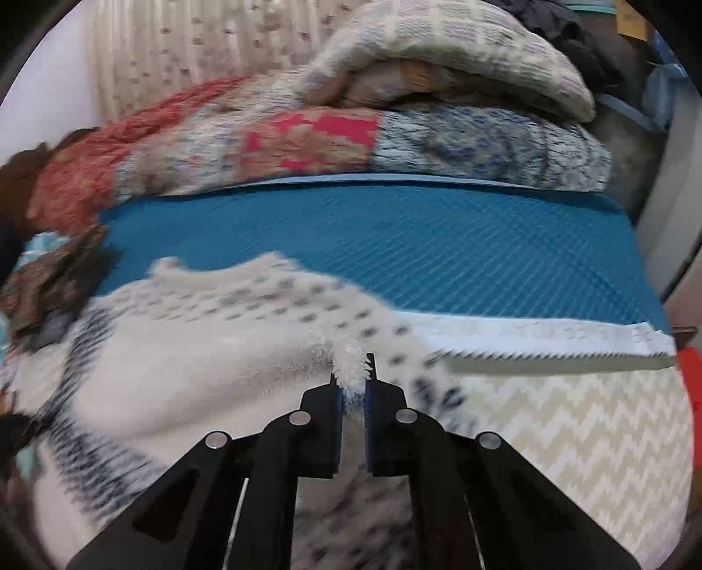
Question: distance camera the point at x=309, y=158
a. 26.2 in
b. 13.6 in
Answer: b

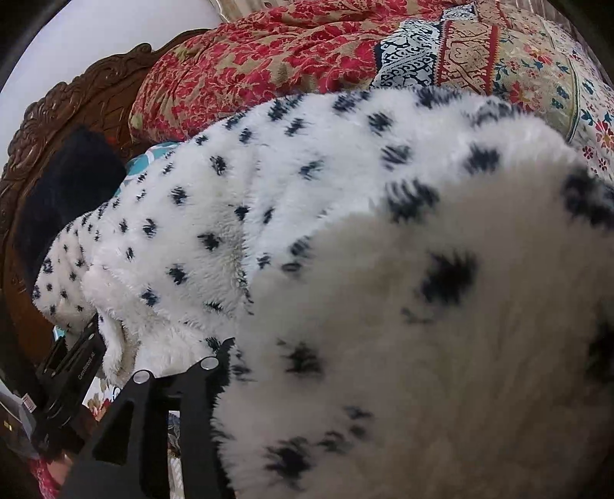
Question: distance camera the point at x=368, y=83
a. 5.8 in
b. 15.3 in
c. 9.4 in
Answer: c

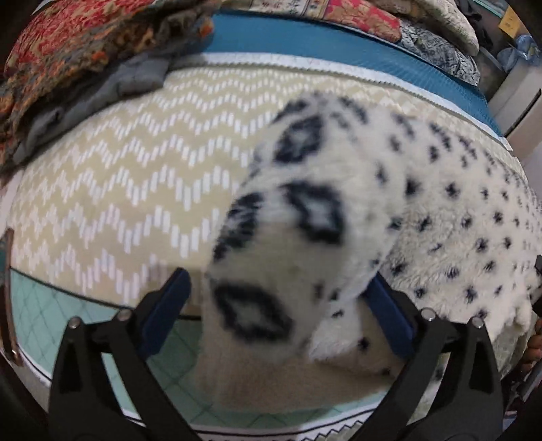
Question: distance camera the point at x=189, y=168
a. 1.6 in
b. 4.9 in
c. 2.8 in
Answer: b

